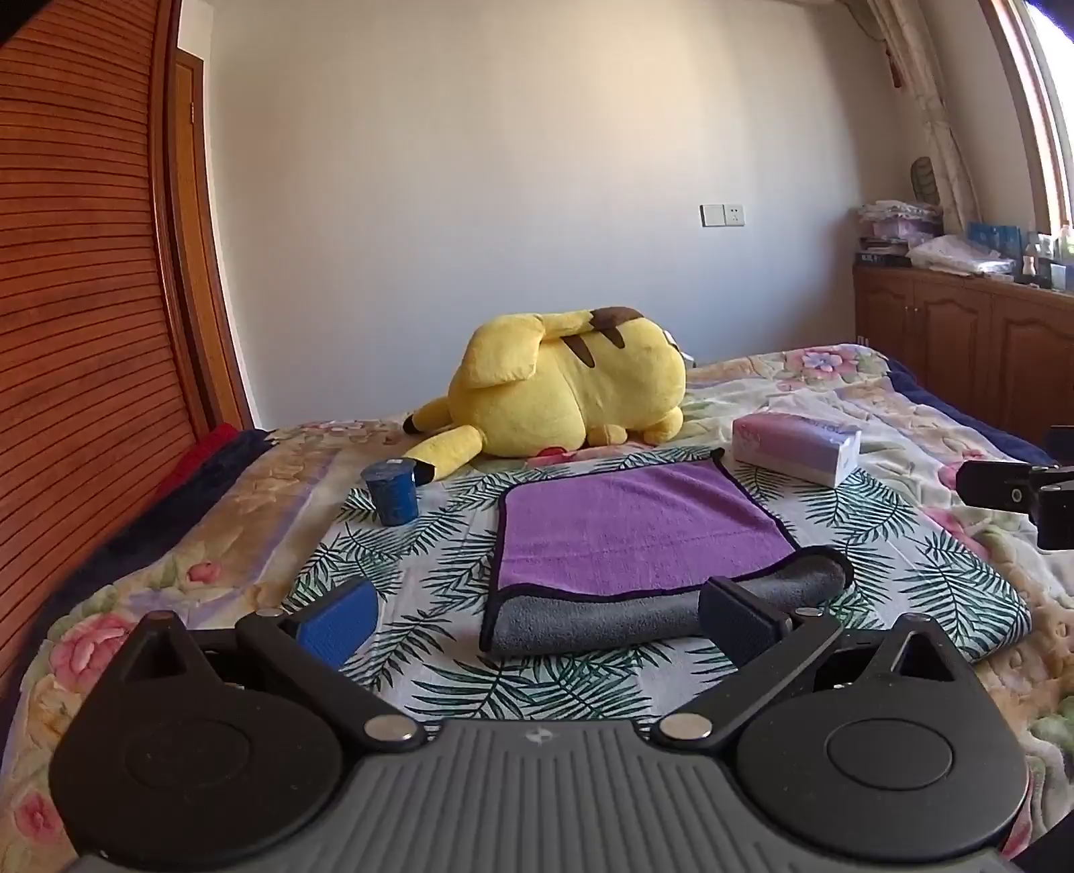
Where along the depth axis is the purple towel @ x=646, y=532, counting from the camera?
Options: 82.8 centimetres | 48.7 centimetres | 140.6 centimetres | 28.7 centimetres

48.7 centimetres

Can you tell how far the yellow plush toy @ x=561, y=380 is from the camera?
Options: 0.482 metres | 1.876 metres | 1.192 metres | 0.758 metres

0.758 metres

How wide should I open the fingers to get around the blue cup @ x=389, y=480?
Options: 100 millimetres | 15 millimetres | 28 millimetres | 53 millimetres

53 millimetres

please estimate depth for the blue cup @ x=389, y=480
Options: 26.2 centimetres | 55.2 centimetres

55.2 centimetres

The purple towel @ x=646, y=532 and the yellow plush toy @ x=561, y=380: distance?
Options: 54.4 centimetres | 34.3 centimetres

34.3 centimetres

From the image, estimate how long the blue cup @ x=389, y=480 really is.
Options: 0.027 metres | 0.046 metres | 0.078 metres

0.078 metres

